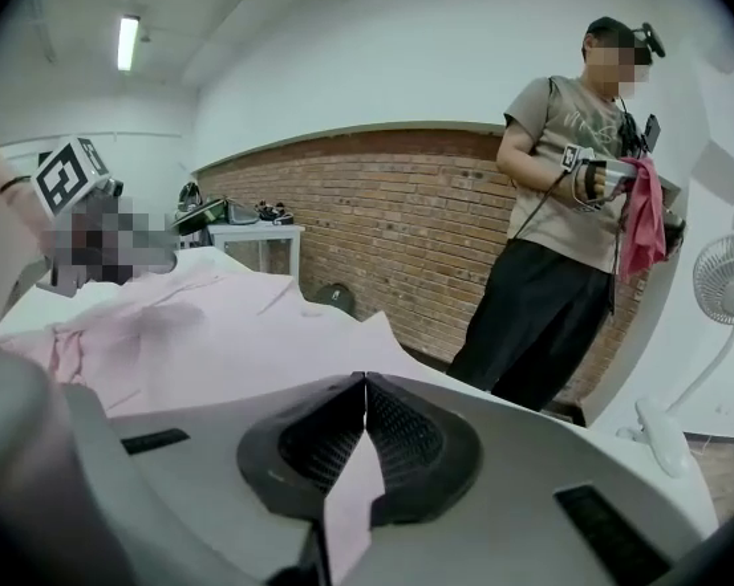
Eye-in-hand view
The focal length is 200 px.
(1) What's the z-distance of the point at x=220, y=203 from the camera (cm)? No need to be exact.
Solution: 96 cm
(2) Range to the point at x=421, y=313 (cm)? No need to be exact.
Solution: 122 cm
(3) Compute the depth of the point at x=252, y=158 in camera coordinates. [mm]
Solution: 1668 mm
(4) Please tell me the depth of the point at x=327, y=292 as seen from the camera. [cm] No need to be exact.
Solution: 144 cm
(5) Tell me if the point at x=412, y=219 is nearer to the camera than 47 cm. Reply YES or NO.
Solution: NO
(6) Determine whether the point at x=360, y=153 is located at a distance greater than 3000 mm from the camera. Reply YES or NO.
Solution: NO
